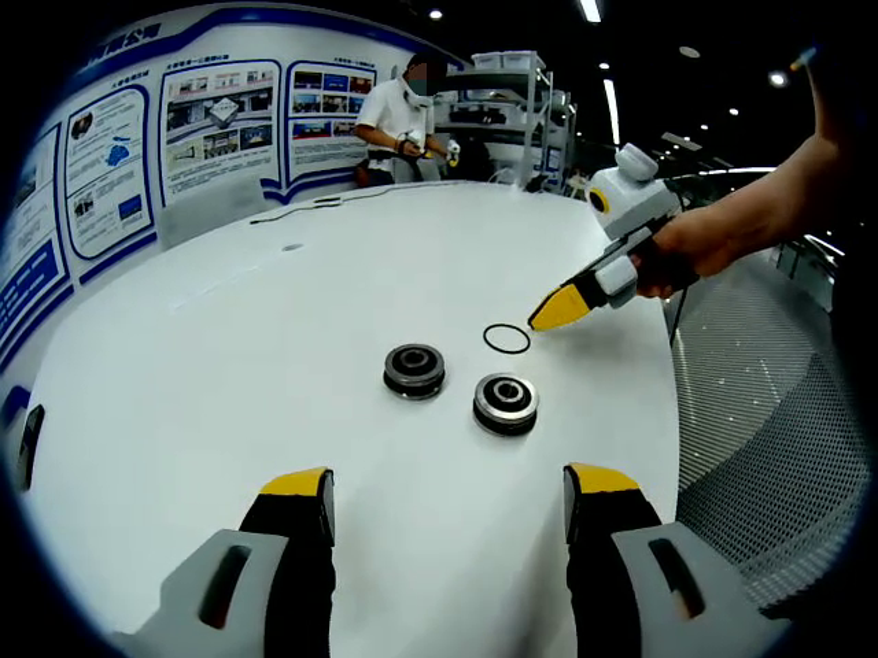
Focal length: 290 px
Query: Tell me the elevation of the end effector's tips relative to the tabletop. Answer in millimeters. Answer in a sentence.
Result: The tool tip's height over the tabletop is 37 millimeters.
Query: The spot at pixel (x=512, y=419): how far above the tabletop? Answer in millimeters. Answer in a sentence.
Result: Measured up from the tabletop, the spot at pixel (x=512, y=419) is at 17 millimeters.
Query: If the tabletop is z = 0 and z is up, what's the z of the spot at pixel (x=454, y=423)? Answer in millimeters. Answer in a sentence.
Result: Measured up from the tabletop, the spot at pixel (x=454, y=423) is at 0 millimeters.
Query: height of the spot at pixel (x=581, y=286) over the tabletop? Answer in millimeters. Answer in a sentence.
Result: The spot at pixel (x=581, y=286) is 63 millimeters above the tabletop.
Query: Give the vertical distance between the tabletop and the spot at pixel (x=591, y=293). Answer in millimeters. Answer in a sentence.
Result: The spot at pixel (x=591, y=293) is 60 millimeters above the tabletop.
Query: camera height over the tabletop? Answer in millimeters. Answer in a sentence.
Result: The camera is 151 millimeters above the tabletop.
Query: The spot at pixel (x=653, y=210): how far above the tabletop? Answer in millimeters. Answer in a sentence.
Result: Measured up from the tabletop, the spot at pixel (x=653, y=210) is at 139 millimeters.
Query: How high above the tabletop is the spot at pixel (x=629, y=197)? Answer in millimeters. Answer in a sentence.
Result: Relative to the tabletop, the height of the spot at pixel (x=629, y=197) is 144 millimeters.
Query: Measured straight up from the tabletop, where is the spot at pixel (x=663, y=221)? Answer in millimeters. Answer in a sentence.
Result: Relative to the tabletop, the height of the spot at pixel (x=663, y=221) is 134 millimeters.
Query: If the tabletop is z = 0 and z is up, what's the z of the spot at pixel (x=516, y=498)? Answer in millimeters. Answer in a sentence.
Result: Relative to the tabletop, the height of the spot at pixel (x=516, y=498) is 0 millimeters.
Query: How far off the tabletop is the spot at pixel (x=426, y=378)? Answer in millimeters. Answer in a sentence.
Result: The spot at pixel (x=426, y=378) is 18 millimeters above the tabletop.
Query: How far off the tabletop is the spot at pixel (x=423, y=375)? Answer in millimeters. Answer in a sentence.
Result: Relative to the tabletop, the height of the spot at pixel (x=423, y=375) is 18 millimeters.
